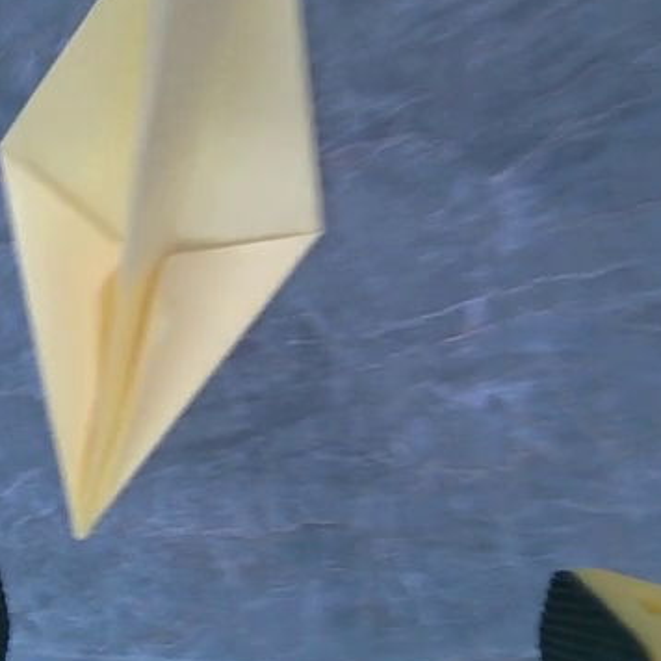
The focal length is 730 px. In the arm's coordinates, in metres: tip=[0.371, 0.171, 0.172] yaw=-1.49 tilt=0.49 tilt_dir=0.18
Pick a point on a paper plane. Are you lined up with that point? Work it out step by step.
Paper plane: at (164, 220)
Spot straight below the gripper: (296, 441)
Offset right in the image ≈ -0.046 m
Offset up in the image ≈ 0.077 m
Image right, in the arm's axes = (cos(yaw), sin(yaw)) = (cos(-1.49), sin(-1.49)) = (0.081, -0.997)
Image up, in the arm's axes = (-sin(yaw), cos(yaw)) = (0.997, 0.081)
Move = offset right × image right + offset up × image up = -0.046 × (0.081, -0.997) + 0.077 × (0.997, 0.081) = (0.073, 0.052) m
Goal = tip + move = (0.371, 0.171) + (0.073, 0.052) = (0.444, 0.223) m
Distance to move = √(0.073² + 0.052²) = 0.090 m
Lined up (within 0.02 m)? 0.090 ≥ 0.02, so no
